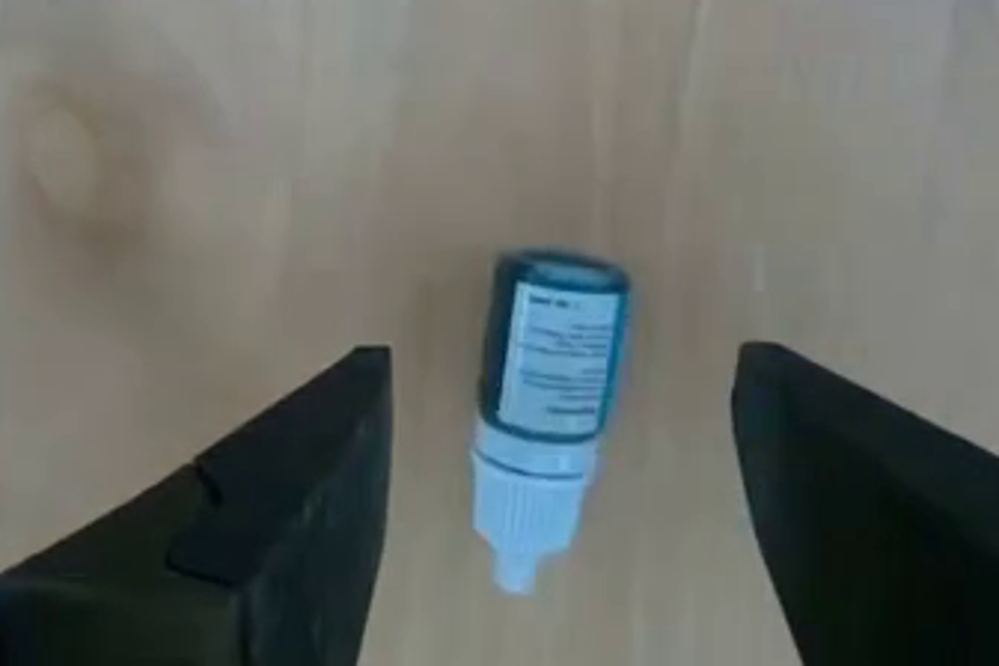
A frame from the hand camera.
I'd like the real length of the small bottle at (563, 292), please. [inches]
2.0
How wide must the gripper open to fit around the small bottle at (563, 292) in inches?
0.7
